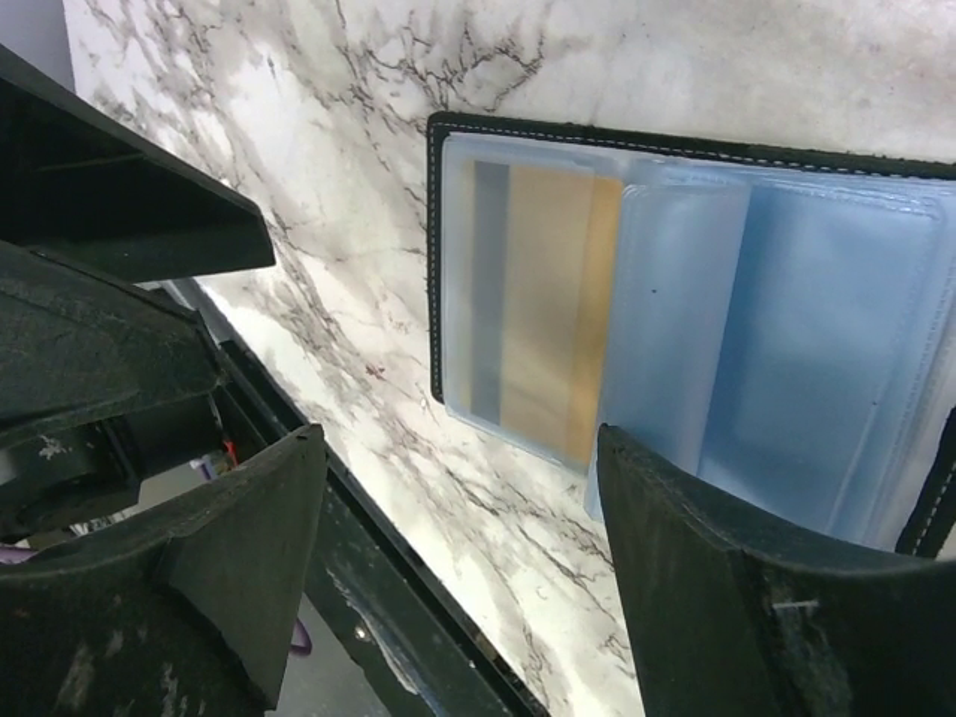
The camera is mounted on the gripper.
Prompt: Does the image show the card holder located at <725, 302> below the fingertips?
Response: no

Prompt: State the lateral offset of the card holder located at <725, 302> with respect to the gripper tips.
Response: right: 0.06 meters

